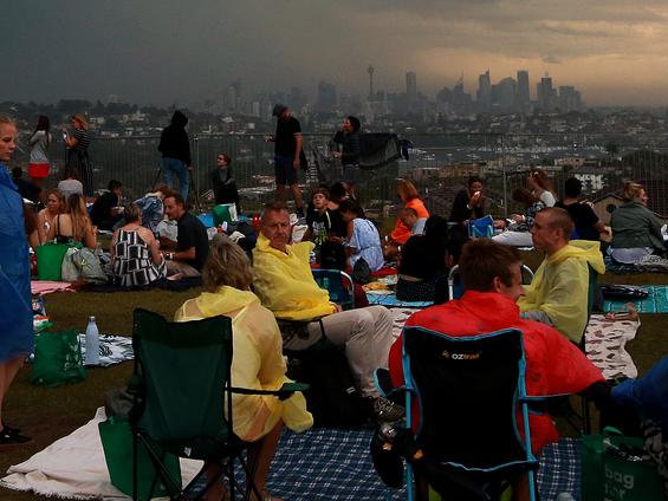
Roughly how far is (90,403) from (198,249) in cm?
591

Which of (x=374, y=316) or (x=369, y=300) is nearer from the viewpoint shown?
(x=374, y=316)

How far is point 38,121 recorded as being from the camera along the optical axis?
2079cm

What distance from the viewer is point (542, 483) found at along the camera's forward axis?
18.8 ft

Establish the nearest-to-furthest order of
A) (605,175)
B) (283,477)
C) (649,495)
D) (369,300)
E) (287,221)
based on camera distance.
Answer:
(649,495), (283,477), (287,221), (369,300), (605,175)

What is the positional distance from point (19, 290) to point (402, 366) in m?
2.83

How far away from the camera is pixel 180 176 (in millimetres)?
20435

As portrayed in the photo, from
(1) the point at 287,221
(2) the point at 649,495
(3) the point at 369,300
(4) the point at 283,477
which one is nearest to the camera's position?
(2) the point at 649,495

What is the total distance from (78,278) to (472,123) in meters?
11.5

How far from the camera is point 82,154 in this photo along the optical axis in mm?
21415

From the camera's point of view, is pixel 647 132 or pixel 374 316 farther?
pixel 647 132

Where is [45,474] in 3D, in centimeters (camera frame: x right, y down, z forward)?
(-157, 122, 619)

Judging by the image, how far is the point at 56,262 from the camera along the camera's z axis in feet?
46.1

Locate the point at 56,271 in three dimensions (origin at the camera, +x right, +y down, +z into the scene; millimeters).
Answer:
(-3465, 248, 14061)

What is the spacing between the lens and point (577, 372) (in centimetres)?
498

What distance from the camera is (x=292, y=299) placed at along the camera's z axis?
6.99 metres

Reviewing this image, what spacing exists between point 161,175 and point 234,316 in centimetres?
1609

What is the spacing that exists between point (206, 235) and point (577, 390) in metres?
9.52

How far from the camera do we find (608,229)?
37.6ft

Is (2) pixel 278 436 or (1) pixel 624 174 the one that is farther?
(1) pixel 624 174

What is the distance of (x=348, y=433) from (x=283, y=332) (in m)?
0.76

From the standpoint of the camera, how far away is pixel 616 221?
13.9 m

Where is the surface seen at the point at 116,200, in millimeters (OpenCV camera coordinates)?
(-3631, -857, 18666)
